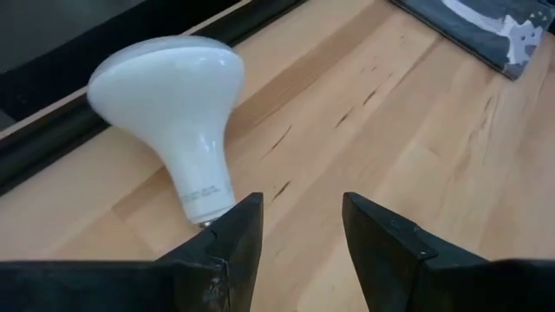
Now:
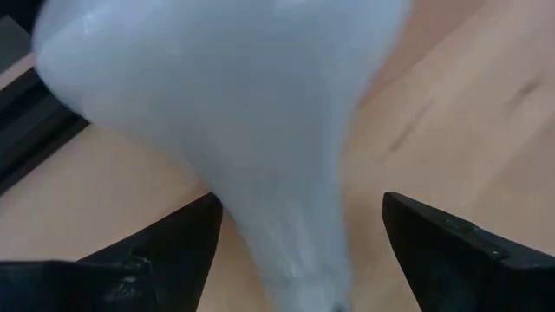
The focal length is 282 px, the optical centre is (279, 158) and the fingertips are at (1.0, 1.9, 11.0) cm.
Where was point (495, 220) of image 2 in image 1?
[327, 193]
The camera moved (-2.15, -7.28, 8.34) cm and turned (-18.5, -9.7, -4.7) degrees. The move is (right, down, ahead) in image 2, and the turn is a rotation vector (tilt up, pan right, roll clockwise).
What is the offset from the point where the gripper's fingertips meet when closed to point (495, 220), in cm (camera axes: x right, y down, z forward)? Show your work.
Match in image 1: (327, 193)
Lens distortion: small
With the camera's turn undone = (327, 193) rotated by (18.5, 9.7, 4.7) degrees = (380, 107)
Disparity in x = 380 − 495 = -115 px
Pixels from centre = 380 − 279 = 101 px
Depth = (focal length × move right − pixels from centre × move ahead) ÷ disparity = (282 × (-2.15) − 101 × 8.34) ÷ (-115) = (-606.3 − 842.34) ÷ (-115) = -1448.64 ÷ (-115) = 12.6 cm
Right of the camera ≈ 9.8 cm
Down from the camera ≈ 2.8 cm
Offset = (right, down, depth) − fingertips = (9.8, 2.8, 12.6) − (1.0, 1.9, 11.0) = (8.8, 0.9, 1.6) cm
Would closing now pinch that exact spot? no
